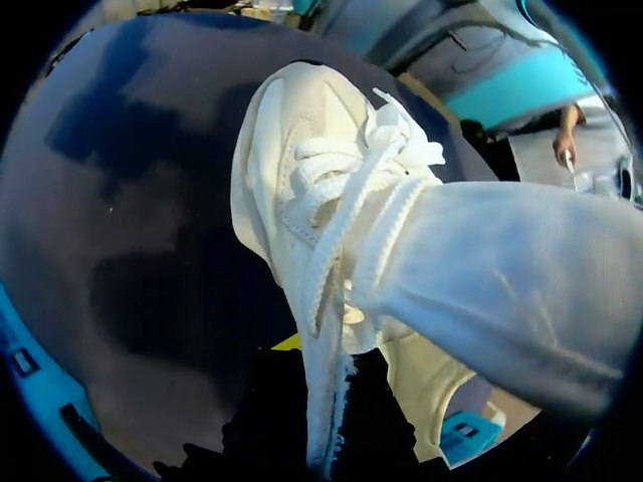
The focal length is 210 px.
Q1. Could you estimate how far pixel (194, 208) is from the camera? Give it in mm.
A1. 175 millimetres

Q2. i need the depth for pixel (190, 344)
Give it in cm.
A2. 16.4 centimetres

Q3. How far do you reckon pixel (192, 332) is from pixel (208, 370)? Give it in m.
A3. 0.043 metres

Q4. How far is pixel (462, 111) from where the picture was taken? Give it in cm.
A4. 164.5 centimetres

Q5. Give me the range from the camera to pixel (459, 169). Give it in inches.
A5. 13.1 inches

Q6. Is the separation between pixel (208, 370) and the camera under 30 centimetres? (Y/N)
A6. Y

